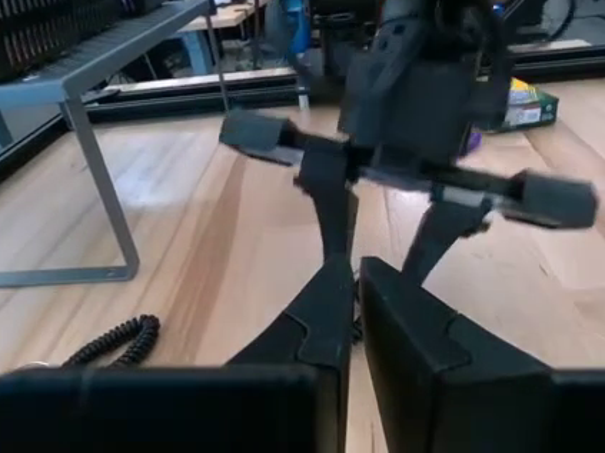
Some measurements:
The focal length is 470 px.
Would the black coil at (136, 330) be left of centre in a horizontally flipped copy of this image? no
Suppose another picture is butted against this photo's left edge. Is the black coil at (136, 330) nearer that shared border than the opposite edge? yes
